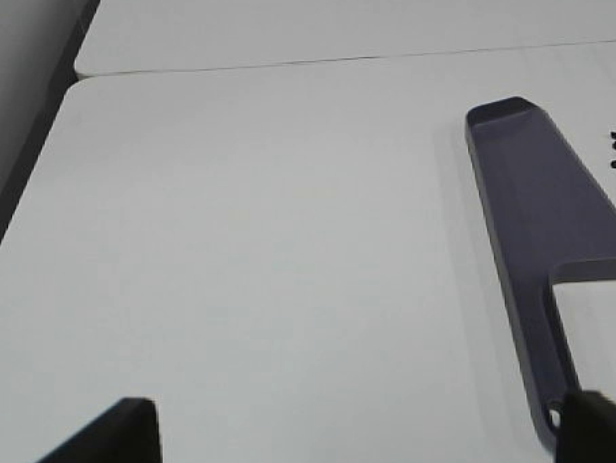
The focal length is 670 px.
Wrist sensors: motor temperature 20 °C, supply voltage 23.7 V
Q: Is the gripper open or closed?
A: It is open
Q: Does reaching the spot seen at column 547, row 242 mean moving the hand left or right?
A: Right.
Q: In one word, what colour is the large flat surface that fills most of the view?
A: White
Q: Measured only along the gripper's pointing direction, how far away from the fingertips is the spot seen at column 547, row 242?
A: 37.1 cm.
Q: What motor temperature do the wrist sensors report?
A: 20 °C
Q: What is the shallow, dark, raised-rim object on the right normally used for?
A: It looks like a tray, which is used for holding or carrying things.
